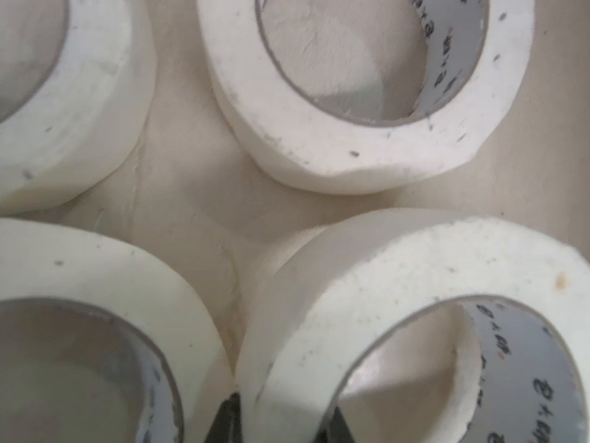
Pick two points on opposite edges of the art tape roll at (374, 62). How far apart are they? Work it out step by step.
True span ≈ 10.3 cm
Edge pixels: (209, 62), (527, 62)
Span in the image = 527 − 209 = 318 px
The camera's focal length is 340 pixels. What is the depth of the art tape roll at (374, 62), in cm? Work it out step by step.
Distance from the camera = focal length × true span / span in the image = 340 × 10.3 / 318 = 11.0 cm
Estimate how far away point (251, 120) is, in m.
0.10
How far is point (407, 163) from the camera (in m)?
0.11
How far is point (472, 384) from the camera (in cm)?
12.6
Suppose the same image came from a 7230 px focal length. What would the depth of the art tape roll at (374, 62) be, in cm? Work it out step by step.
Distance from the camera = focal length × true span / span in the image = 7230 × 10.3 / 318 = 234.2 cm
